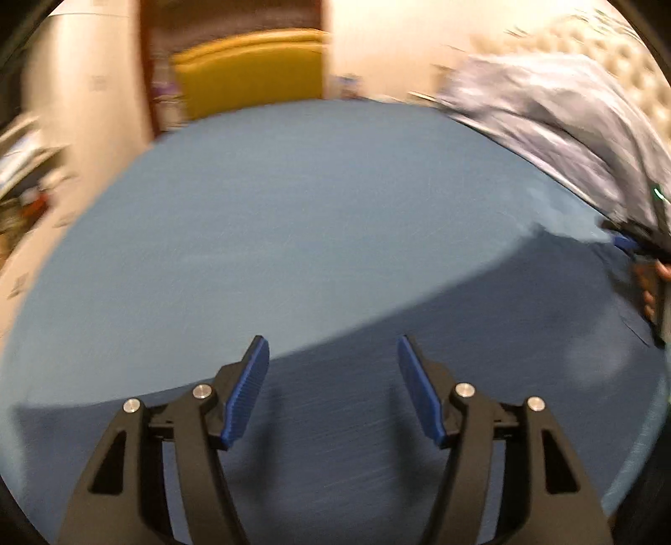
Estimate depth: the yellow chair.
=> Around 0.962 m.
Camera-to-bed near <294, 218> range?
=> Around 0.320 m.
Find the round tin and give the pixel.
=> Can't see any round tin.
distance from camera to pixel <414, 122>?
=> Around 0.783 m.
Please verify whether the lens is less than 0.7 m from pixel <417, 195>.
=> Yes.
